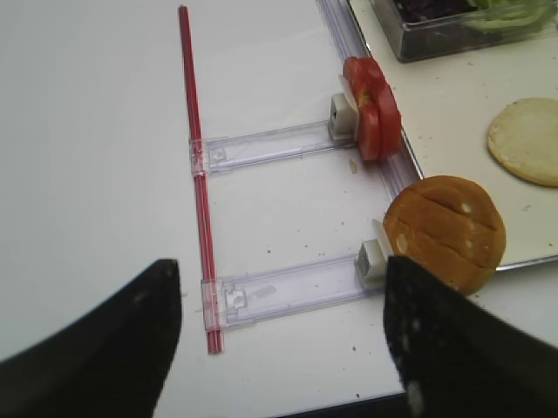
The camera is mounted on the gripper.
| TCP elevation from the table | 20.5 centimeters |
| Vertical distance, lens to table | 32.4 centimeters |
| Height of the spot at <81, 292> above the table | 0.0 centimeters |
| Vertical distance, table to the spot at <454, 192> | 6.2 centimeters |
